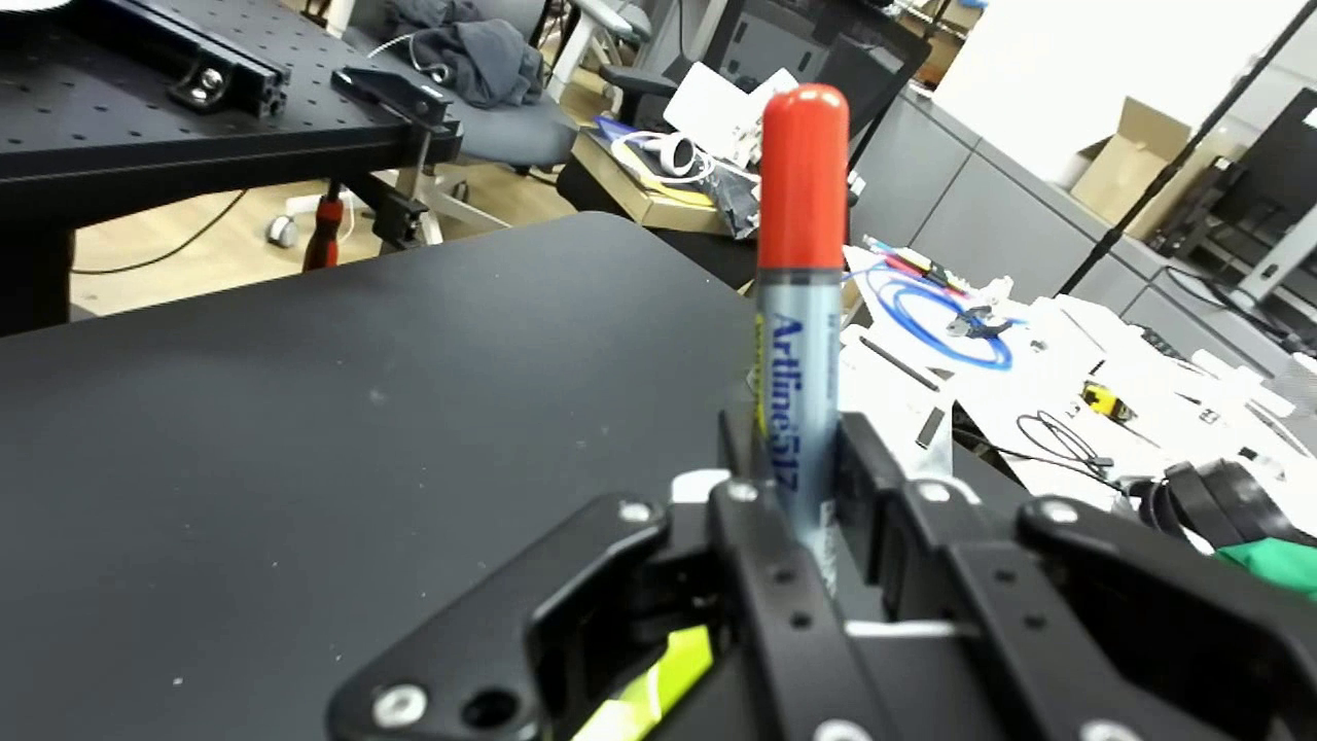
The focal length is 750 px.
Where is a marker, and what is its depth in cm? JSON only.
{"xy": [804, 185], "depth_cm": 14.9}
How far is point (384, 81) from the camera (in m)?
0.60
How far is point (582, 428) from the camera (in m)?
0.50
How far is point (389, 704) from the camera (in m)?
0.08
